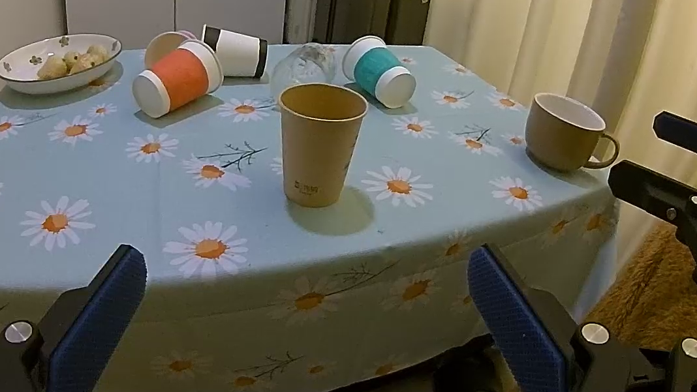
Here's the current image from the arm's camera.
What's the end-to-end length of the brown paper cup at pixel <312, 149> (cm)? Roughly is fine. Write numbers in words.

Ten centimetres.

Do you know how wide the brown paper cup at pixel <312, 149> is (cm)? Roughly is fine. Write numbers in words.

Six centimetres.

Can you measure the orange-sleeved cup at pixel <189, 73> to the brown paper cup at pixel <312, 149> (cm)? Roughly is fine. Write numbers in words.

Twenty-one centimetres.

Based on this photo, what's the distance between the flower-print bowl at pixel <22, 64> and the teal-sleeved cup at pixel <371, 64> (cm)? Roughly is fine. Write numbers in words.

Fifty-three centimetres.

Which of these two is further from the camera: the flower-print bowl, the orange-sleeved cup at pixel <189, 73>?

The flower-print bowl.

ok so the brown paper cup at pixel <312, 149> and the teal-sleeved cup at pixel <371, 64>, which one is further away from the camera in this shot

The teal-sleeved cup.

